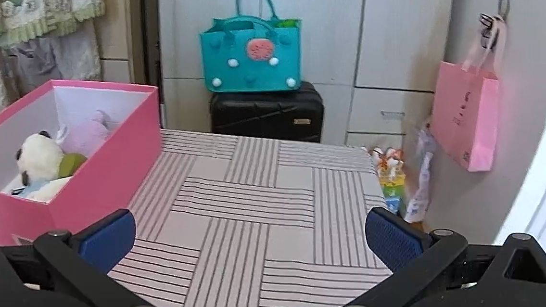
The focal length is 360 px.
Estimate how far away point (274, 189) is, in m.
0.496
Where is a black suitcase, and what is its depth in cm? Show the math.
Position in the image: (286, 115)
Endpoints: (210, 105), (323, 112)
Size in pixels = √((323 − 210)² + (112 − 105)²) = 113 px
Actual size ≈ 35.0 cm
Depth = focal length × actual size ÷ size in pixels = 360 × 35.0 ÷ 113 = 111.5 cm
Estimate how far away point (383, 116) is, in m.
1.332
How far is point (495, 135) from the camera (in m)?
0.809
